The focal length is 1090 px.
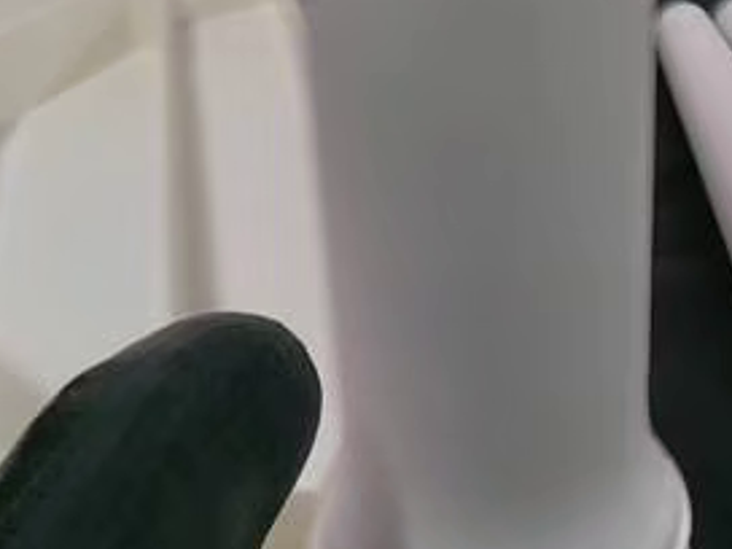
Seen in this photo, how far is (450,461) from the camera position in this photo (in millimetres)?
109

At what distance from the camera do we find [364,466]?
4.59 inches

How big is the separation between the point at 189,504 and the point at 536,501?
4.6 cm

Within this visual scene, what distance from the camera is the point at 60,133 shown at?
38.3cm

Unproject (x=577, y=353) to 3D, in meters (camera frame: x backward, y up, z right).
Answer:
(-0.104, -0.008, 0.021)

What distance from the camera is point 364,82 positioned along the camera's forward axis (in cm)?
9.4

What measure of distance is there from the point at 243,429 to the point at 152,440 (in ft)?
0.040

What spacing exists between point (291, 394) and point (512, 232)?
2.4cm

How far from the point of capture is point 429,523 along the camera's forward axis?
11.3 cm

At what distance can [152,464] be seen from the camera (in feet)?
0.237

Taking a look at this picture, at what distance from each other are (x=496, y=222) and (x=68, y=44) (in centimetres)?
39.3

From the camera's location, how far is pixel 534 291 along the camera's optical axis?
0.100 meters

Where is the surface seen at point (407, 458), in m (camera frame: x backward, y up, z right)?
(-0.111, -0.019, 0.004)

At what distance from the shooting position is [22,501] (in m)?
0.069

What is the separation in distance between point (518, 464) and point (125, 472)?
0.048 meters

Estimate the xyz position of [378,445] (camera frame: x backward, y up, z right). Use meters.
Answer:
(-0.113, -0.017, 0.001)

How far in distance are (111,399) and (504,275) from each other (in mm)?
36

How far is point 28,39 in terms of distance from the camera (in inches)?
17.80
